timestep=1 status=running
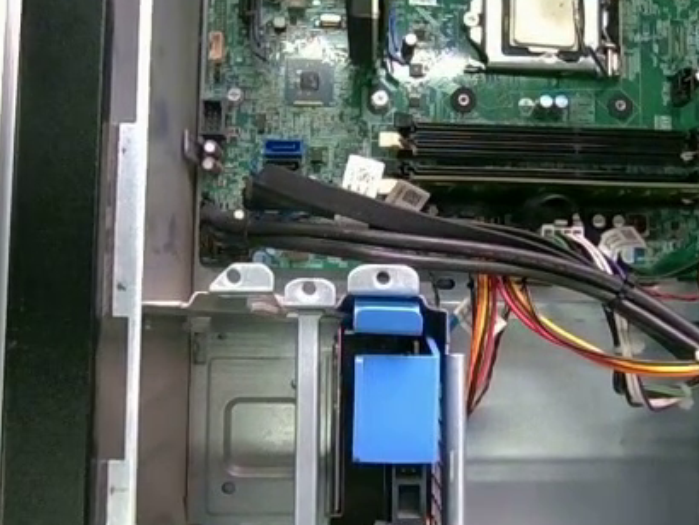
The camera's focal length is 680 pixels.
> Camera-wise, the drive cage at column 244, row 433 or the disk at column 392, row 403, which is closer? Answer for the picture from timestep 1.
the disk
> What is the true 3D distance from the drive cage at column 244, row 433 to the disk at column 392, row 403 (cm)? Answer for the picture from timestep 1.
16.8 cm
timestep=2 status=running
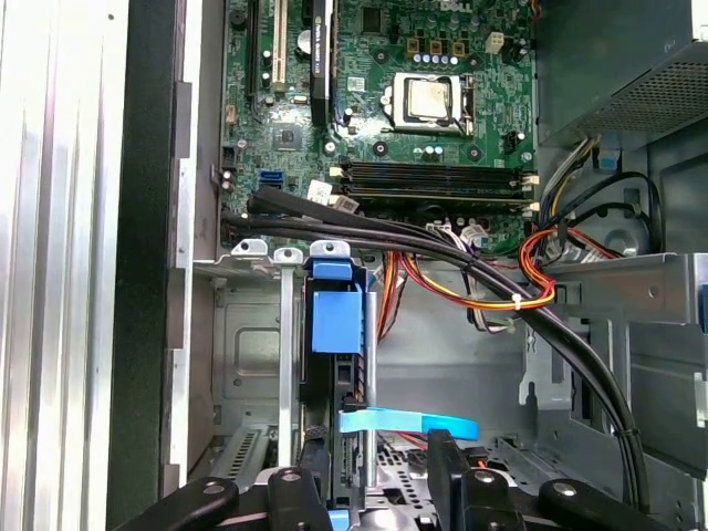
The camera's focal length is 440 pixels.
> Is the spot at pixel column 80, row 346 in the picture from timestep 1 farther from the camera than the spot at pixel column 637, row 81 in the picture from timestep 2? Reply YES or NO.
NO
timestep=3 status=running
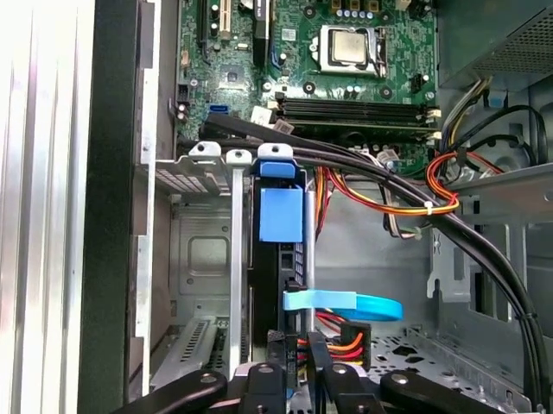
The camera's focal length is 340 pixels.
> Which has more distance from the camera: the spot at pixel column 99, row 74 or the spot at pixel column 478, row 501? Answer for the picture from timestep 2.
the spot at pixel column 99, row 74
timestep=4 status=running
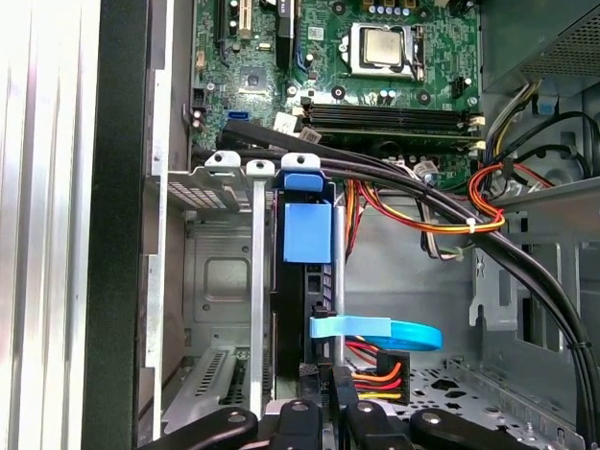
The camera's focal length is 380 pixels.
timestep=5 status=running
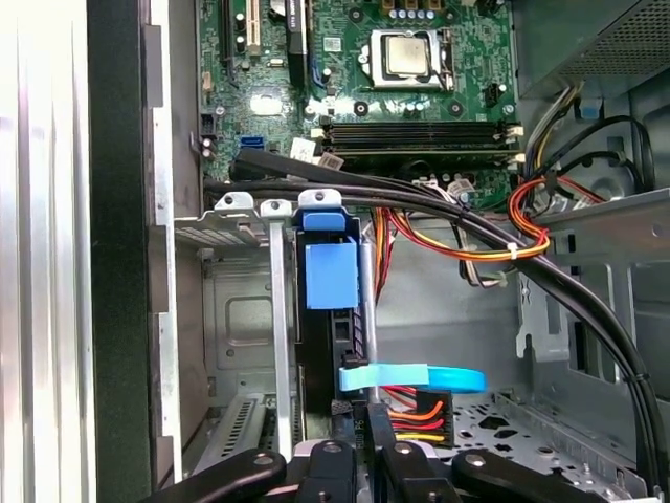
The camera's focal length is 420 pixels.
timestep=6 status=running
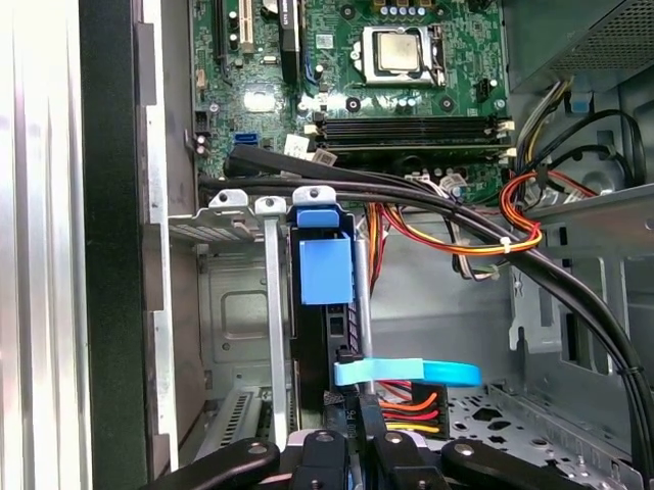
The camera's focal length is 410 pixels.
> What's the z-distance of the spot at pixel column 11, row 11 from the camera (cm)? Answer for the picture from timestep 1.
33.8 cm
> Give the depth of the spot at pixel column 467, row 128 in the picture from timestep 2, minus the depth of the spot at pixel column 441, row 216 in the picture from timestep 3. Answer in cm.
10.6 cm
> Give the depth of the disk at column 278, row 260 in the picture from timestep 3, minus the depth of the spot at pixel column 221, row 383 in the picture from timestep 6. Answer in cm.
-13.3 cm
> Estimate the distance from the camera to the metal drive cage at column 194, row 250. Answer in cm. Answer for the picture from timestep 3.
31.3 cm
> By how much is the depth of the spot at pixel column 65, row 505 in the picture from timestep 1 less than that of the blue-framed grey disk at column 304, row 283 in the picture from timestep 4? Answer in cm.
2.6 cm
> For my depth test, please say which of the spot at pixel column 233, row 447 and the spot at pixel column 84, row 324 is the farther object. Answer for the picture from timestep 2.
the spot at pixel column 84, row 324
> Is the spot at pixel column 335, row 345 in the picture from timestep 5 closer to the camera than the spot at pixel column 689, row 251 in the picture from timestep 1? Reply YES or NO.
YES
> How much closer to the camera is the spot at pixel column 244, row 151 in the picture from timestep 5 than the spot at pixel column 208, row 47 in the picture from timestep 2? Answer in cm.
3.9 cm
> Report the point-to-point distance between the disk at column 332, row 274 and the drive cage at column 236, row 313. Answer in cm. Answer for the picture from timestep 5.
16.8 cm
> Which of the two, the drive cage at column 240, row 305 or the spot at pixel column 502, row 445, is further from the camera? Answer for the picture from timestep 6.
the drive cage at column 240, row 305
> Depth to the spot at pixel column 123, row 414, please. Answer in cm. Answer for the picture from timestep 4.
14.0 cm
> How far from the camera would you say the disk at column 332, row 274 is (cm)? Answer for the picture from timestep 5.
16.6 cm
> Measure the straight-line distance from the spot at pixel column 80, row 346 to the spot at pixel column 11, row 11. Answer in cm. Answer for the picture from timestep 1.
26.0 cm
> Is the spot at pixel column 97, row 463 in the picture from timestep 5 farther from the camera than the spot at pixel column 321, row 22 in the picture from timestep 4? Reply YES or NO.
NO
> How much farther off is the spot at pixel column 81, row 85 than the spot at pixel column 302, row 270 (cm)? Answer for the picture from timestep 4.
15.0 cm
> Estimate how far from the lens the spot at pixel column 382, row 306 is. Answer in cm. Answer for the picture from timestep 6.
32.1 cm
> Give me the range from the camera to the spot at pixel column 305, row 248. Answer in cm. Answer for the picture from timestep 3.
17.7 cm
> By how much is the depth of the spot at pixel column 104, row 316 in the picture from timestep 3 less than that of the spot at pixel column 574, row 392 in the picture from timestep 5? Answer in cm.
13.4 cm
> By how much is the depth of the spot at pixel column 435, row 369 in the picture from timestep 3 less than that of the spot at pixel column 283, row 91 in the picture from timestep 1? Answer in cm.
7.4 cm
